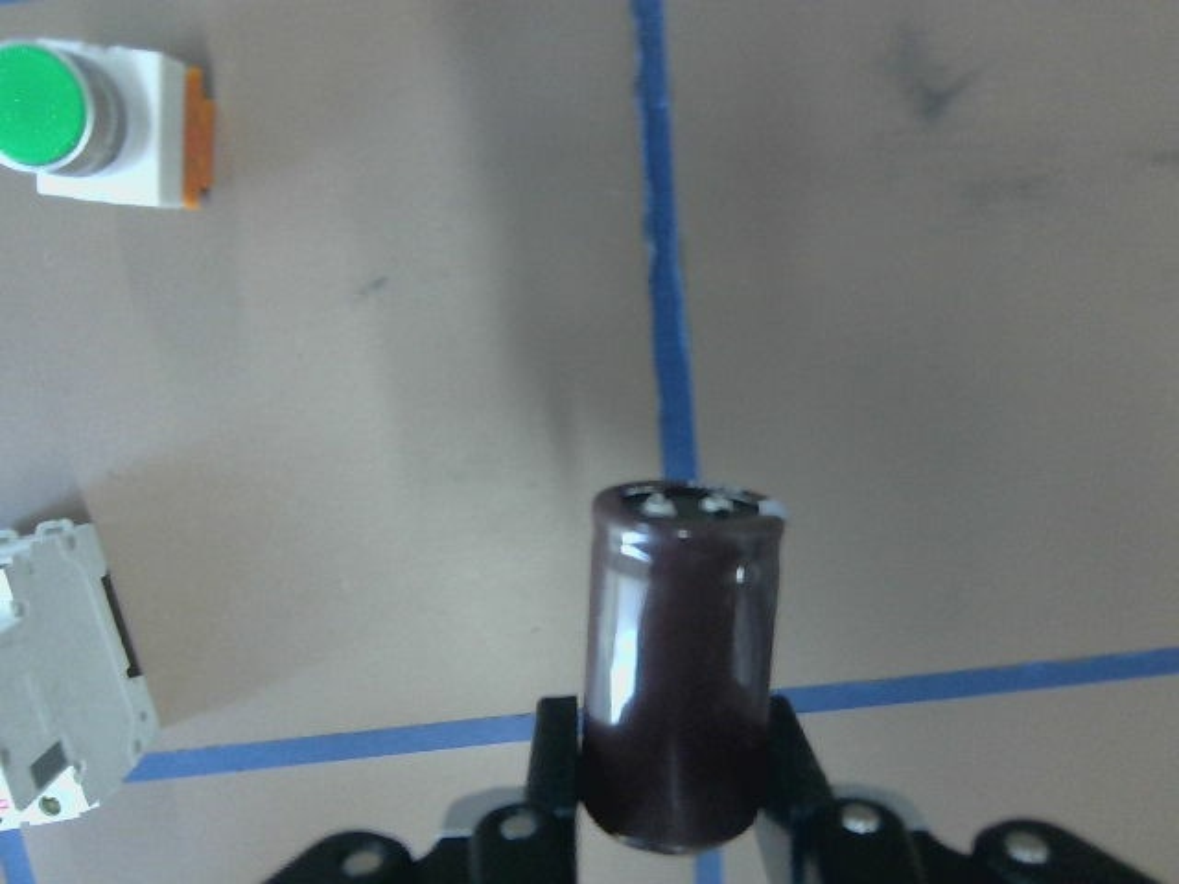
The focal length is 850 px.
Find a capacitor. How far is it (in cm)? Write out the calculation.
Pixel: (686, 553)
Endpoints: (588, 663), (768, 671)
Size in pixels = sqrt((768 - 588)^2 + (671 - 663)^2) = 180 px
Physical size: about 2.8 cm
Depth = focal length * physical size / size in pixels = 850 * 2.8 / 180 = 13.2 cm
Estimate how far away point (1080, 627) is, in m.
0.268
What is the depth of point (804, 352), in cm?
24.8
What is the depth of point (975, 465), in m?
0.256
